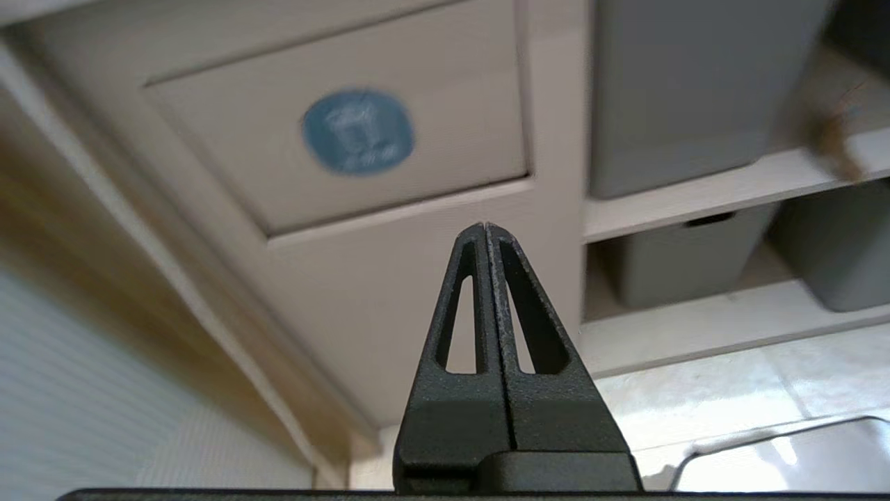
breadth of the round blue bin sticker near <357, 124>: 96mm
